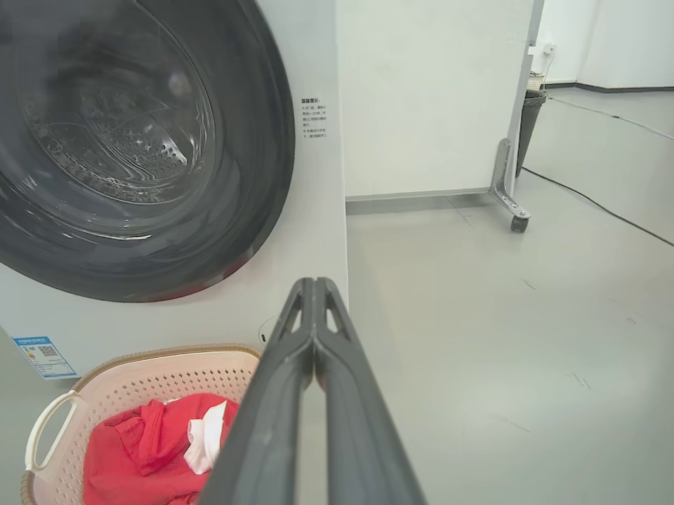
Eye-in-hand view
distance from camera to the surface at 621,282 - 0.853 m.
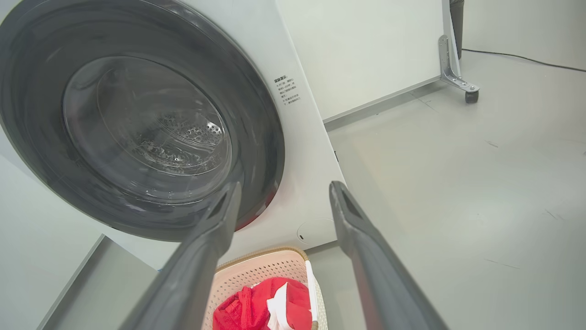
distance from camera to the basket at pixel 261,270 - 0.562 m.
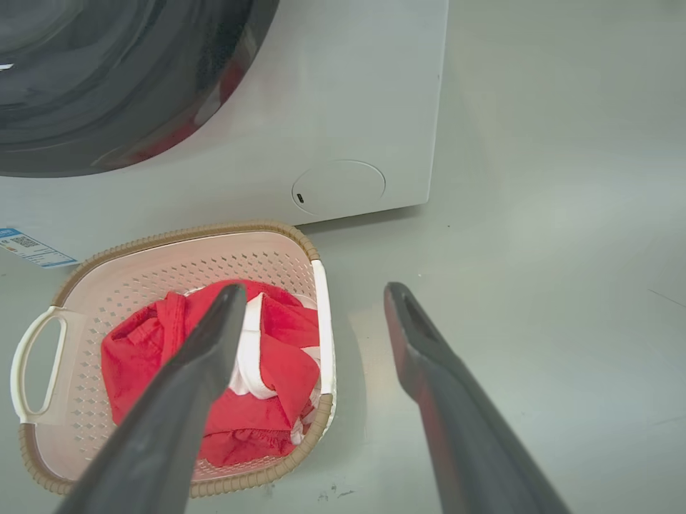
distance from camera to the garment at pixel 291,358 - 0.313 m.
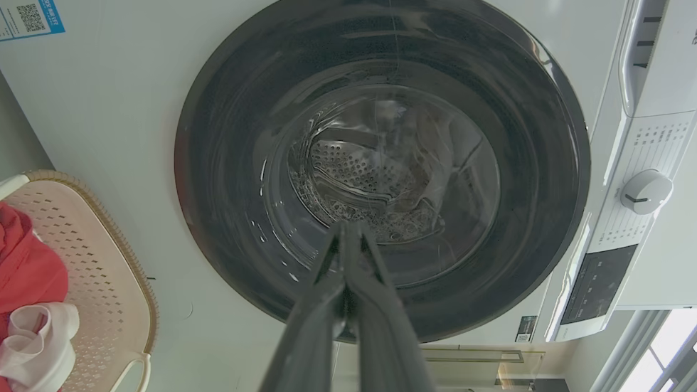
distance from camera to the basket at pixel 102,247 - 0.421 m.
